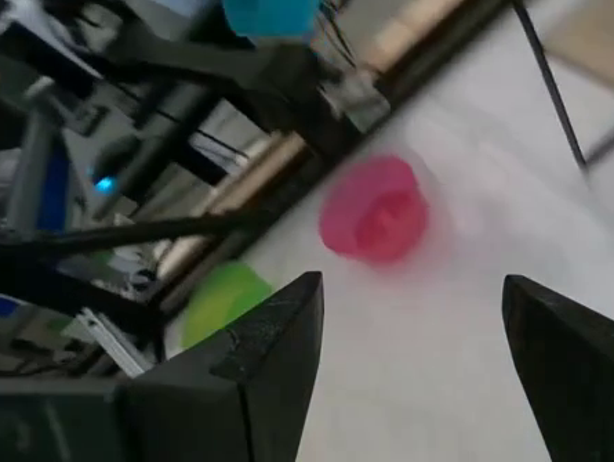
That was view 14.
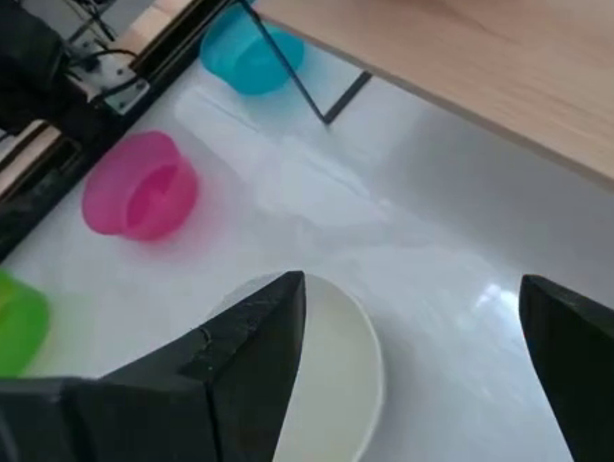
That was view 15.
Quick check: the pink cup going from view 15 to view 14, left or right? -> right
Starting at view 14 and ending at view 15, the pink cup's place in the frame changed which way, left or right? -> left
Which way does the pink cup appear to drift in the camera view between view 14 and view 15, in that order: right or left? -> left
